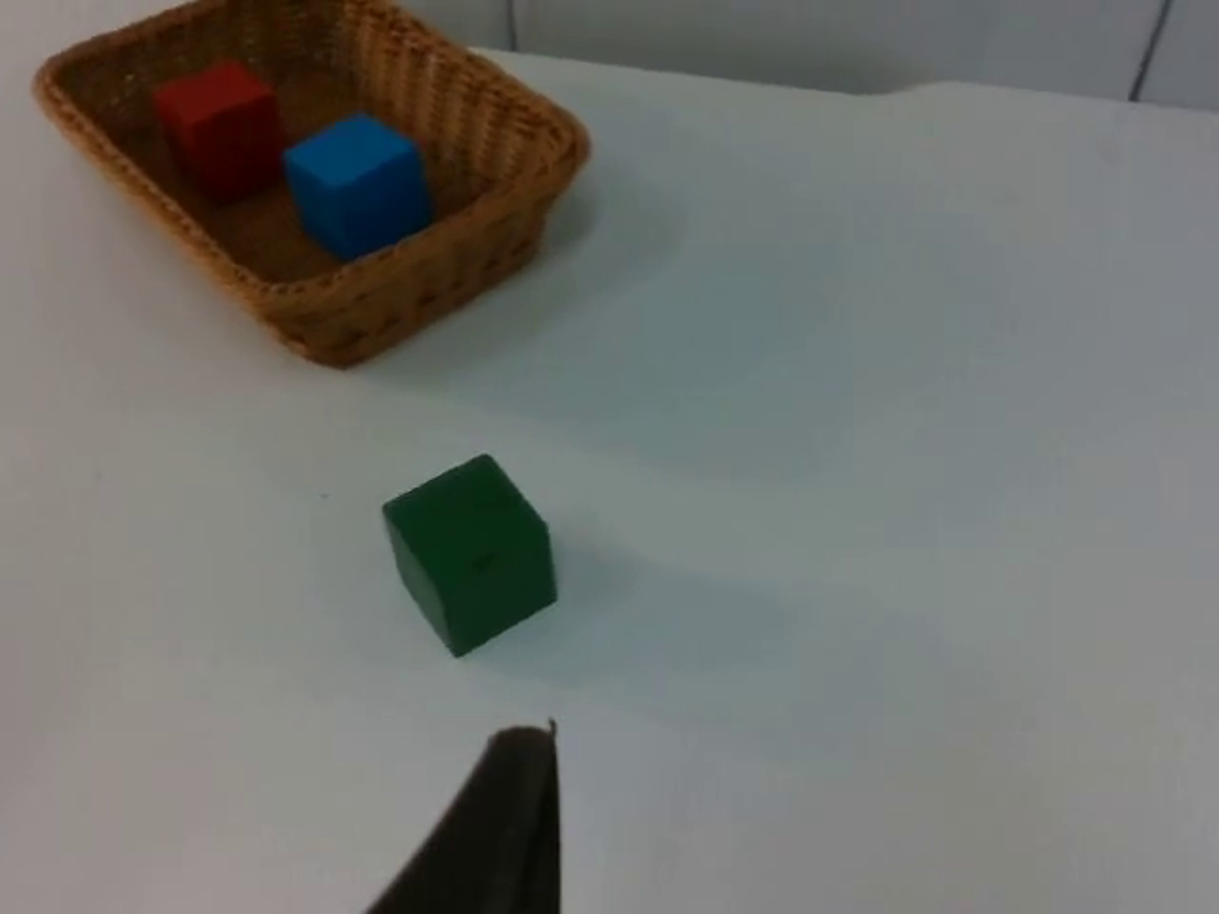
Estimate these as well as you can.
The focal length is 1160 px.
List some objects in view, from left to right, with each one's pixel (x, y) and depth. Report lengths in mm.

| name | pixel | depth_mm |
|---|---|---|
| red cube | [221, 124] | 618 |
| blue cube | [359, 187] | 571 |
| green cube | [475, 556] | 430 |
| brown wicker basket | [498, 153] | 630 |

